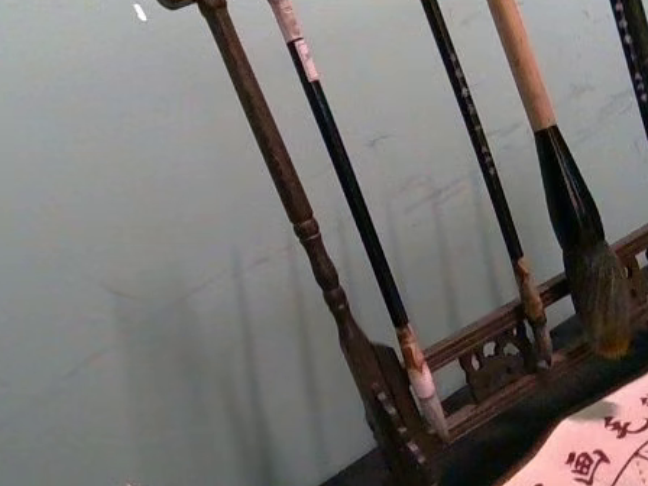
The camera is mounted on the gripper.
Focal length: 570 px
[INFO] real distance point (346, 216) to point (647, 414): 199 mm
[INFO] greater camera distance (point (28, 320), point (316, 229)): point (28, 320)
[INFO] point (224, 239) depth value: 351 mm
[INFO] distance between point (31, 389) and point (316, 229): 198 mm
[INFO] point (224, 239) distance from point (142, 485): 158 mm
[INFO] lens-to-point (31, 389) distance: 313 mm
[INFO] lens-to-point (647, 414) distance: 288 mm
